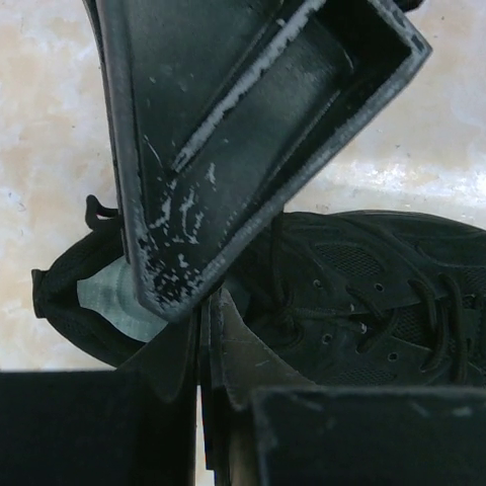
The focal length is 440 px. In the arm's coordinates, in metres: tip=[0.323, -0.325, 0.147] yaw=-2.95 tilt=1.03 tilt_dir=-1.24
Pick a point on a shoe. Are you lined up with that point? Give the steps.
Shoe: pixel (480, 324)
Going straight down, the gripper lands at: (253, 304)
Gap right in the image ~ 0.105 m
Gap up in the image ~ -0.010 m
Image right, in the arm's axes = (cos(yaw), sin(yaw)) = (cos(-2.95), sin(-2.95)) = (-0.982, -0.190)
Image up, in the arm's axes = (-sin(yaw), cos(yaw)) = (0.190, -0.982)
Move = gap right * image right + gap up * image up = 0.105 * (-0.982, -0.190) + (-0.010) * (0.190, -0.982) = (-0.105, -0.010) m
New position = tip + move = (0.323, -0.325) + (-0.105, -0.010) = (0.218, -0.335) m
Length of the move = sqrt((-0.105)**2 + (-0.010)**2) = 0.105 m
Lined up (within 0.02 m)? 0.105 >= 0.02, so no
